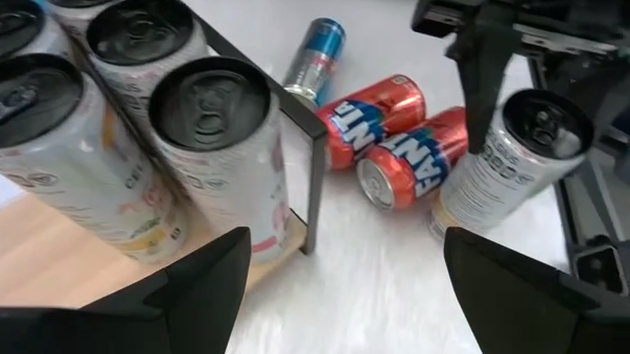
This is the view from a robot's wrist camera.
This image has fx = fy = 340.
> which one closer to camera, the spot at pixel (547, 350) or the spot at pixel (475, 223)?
spot at pixel (547, 350)
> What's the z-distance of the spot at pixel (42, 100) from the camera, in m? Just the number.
0.145
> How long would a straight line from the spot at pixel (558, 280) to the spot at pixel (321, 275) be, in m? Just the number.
0.252
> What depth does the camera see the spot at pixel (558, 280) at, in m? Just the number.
0.068
